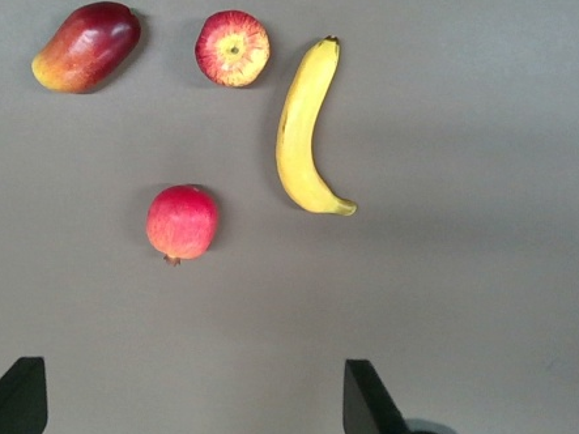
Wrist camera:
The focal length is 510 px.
Query: Which sideways direction is away from the apple at column 234, row 49 for the gripper, left or right?
Result: Left.
Query: How far should the apple at column 234, row 49 move left/right, up/down and forward/back, in the camera's frame, to reach where the banana at column 307, row 130 is?
Result: Right: 0.077m / down: 0.072m / forward: 0.043m.
